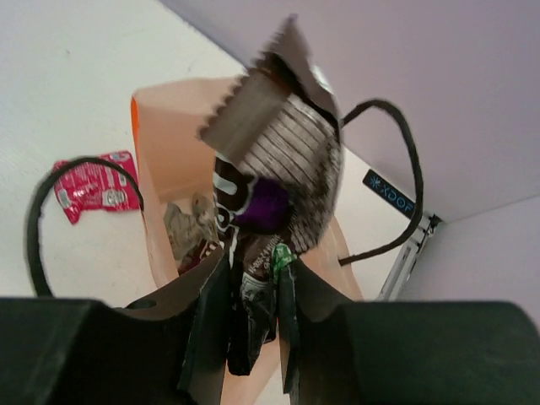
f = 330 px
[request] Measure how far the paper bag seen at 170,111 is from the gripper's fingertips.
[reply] It's 13.0 cm.
